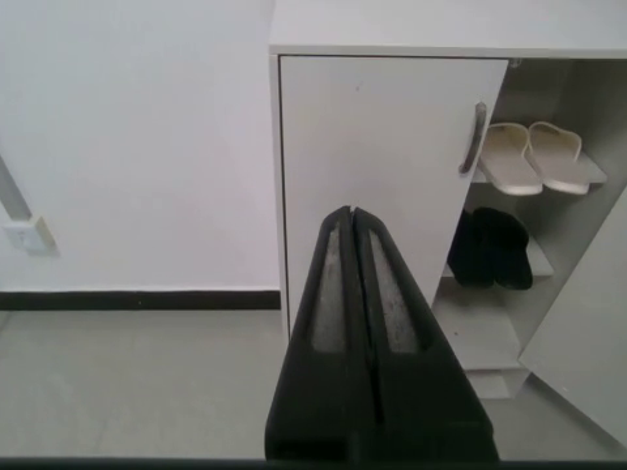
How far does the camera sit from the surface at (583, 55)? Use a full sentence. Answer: The camera sees the surface at (583, 55) at a depth of 17.3 inches.
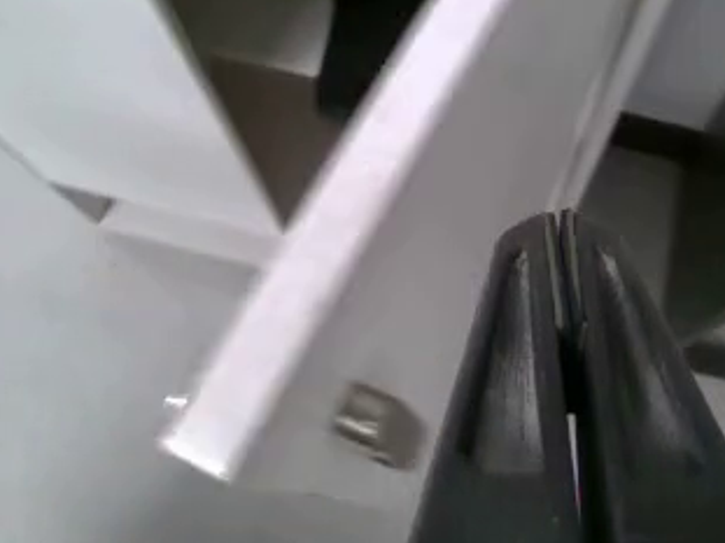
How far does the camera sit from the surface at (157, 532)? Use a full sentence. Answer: The camera sees the surface at (157, 532) at a depth of 37.1 inches.
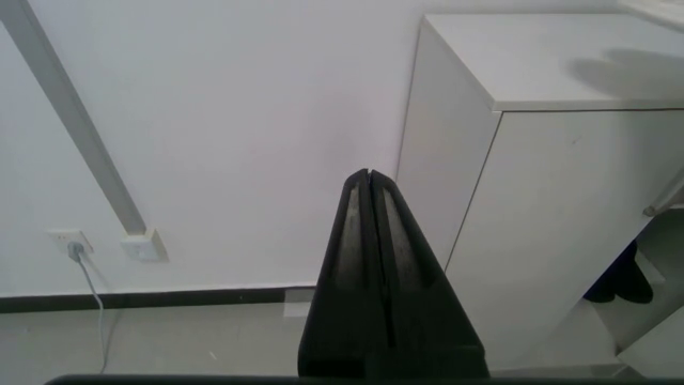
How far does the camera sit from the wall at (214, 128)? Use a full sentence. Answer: The camera sees the wall at (214, 128) at a depth of 23.8 inches.
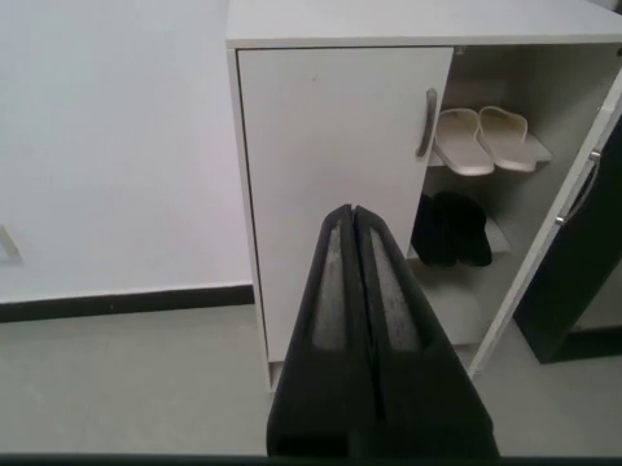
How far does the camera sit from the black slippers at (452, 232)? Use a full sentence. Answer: The camera sees the black slippers at (452, 232) at a depth of 32.3 inches.
